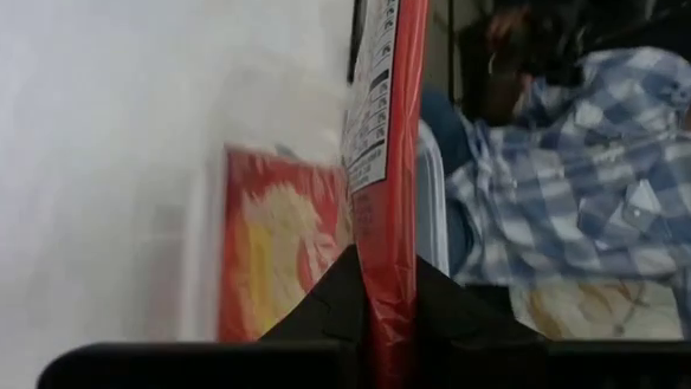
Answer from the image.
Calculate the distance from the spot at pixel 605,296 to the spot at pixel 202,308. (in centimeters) 144.0 centimeters
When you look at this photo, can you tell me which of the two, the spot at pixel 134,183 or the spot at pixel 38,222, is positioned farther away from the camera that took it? the spot at pixel 134,183
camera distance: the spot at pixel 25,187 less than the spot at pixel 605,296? yes
